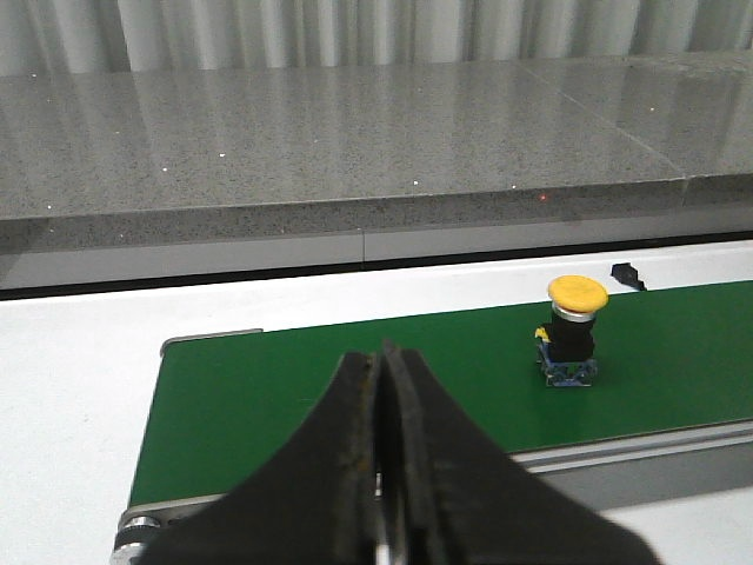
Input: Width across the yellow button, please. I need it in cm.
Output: The yellow button measures 3.6cm across.
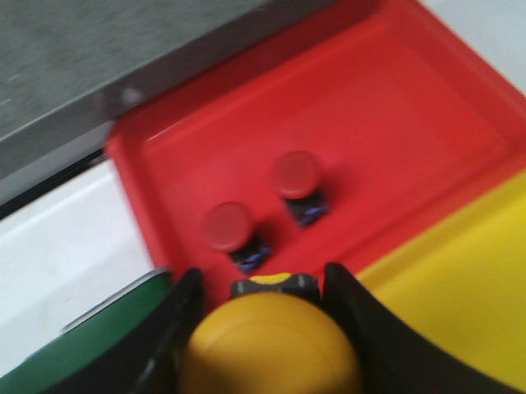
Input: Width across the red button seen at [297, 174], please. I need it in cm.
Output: The red button seen at [297, 174] measures 3.5cm across.
